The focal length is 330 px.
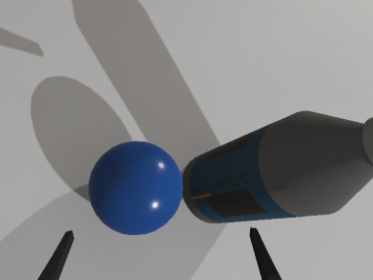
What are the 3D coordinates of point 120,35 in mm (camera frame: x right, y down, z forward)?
(-61, -96, 303)

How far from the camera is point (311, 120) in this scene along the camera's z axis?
0.633ft

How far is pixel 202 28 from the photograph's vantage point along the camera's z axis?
1.163 feet

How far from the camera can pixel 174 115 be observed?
308mm

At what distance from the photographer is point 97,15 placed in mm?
297

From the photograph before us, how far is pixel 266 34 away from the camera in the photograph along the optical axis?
40.2 centimetres

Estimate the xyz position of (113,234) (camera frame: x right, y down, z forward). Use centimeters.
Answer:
(-5.7, 7.4, 25.2)

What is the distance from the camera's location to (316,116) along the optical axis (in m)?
0.20

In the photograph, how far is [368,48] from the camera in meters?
0.51

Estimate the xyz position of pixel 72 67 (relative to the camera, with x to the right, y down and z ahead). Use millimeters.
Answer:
(-95, -60, 273)

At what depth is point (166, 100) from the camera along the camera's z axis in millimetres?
308

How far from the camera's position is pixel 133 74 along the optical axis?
0.30 metres
